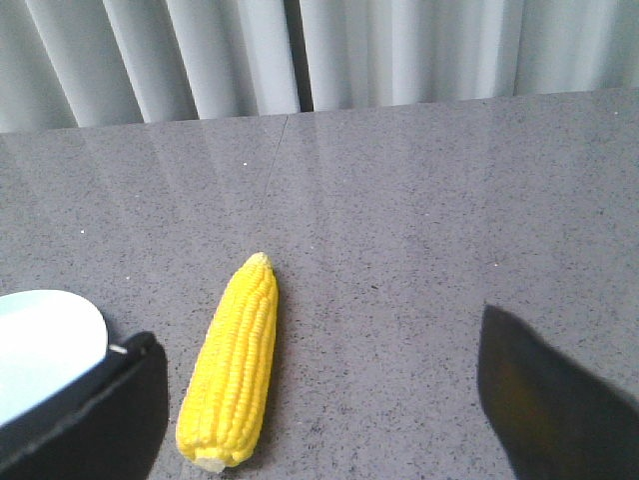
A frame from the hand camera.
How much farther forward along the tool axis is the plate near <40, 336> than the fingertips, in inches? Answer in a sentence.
Along the tool axis, the plate near <40, 336> sits beyond the tool tip by 10.1 inches.
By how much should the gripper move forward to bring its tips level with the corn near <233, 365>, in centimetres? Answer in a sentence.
The axial distance from the jaws to the corn near <233, 365> is 16.7 centimetres.
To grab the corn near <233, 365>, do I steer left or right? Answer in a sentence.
To grasp the corn near <233, 365>, the jaws have to slide left.
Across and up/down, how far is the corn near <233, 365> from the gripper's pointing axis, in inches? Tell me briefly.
You'd move 2.3 inches to the left and 4.8 inches down.
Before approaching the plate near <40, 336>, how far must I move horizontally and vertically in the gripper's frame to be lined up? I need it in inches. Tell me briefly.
Move 9.2 inches to the left and 6.2 inches down.
